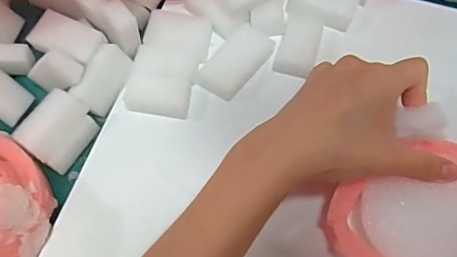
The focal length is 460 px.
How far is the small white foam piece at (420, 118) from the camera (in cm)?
26.8
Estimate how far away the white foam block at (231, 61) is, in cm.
32.7
